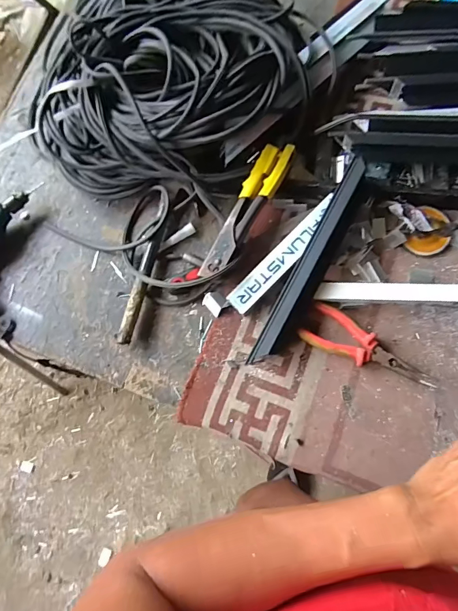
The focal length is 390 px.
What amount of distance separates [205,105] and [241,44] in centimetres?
18.8

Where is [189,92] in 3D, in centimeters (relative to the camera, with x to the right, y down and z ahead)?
(-5.8, -31.1, 57.4)

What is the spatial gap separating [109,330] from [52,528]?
910mm

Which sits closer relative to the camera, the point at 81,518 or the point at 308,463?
the point at 308,463

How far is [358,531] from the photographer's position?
29.6 cm

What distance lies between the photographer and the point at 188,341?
637 millimetres

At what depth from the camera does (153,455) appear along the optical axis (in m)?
1.246

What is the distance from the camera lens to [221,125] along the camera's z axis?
1.975 feet

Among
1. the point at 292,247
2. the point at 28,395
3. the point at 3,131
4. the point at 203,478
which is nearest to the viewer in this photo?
the point at 292,247

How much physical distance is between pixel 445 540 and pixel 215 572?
16.8 cm

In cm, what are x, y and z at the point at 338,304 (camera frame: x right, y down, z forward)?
(17.2, -0.1, 61.5)

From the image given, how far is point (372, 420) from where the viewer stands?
56.2 cm

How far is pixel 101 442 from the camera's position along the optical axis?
4.166ft

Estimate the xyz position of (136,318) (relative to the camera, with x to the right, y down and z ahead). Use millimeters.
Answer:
(-149, 21, 638)

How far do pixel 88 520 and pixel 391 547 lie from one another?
1178 millimetres

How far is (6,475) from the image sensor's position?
126.0 centimetres

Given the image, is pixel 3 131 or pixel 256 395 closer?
pixel 256 395

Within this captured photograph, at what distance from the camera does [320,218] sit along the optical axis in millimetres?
619

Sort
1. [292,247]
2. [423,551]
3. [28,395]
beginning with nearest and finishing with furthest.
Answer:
[423,551]
[292,247]
[28,395]

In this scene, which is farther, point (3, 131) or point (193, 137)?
point (3, 131)

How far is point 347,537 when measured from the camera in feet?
0.968

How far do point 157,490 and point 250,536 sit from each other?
40.00 inches

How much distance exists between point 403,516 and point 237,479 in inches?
38.72
